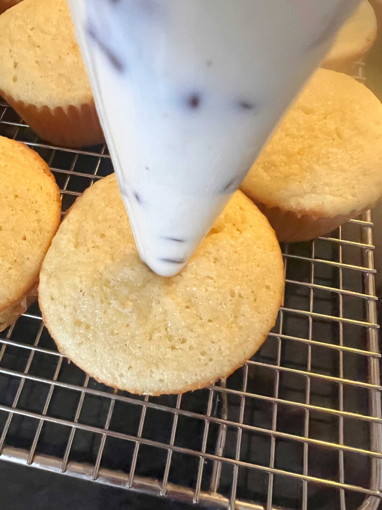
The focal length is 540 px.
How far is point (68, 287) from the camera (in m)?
0.157
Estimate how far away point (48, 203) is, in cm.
18.1
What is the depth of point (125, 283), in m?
0.154
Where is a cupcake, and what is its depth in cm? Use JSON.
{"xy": [157, 307], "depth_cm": 15.4}
